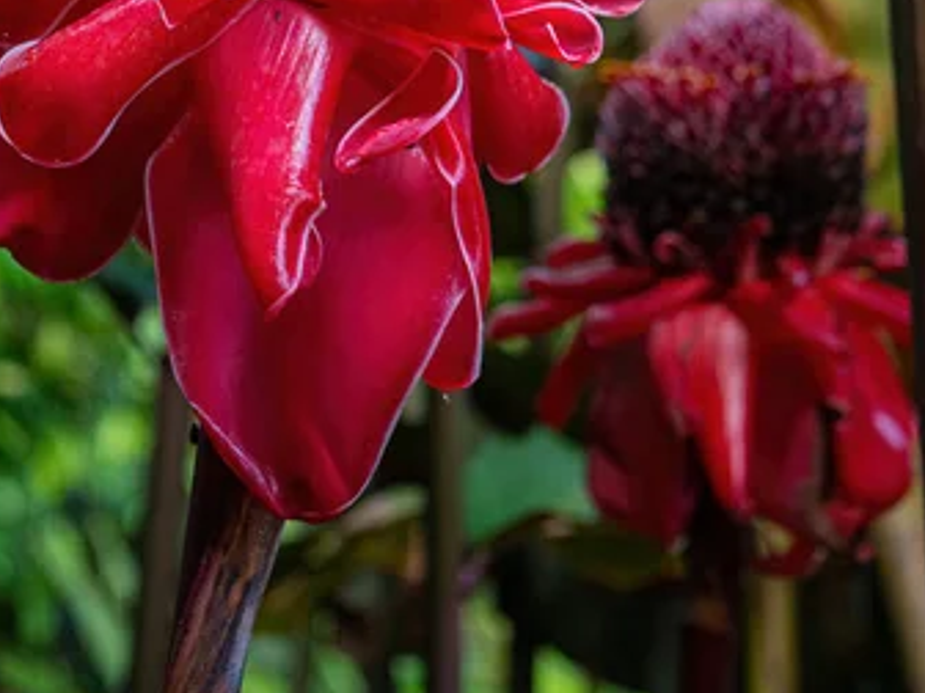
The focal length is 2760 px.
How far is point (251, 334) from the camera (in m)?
0.51
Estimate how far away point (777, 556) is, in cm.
77.4
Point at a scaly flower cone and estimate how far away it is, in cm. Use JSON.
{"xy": [279, 64], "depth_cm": 51.7}
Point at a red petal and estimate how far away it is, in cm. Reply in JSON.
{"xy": [312, 342], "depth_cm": 50.5}
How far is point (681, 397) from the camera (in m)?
0.74
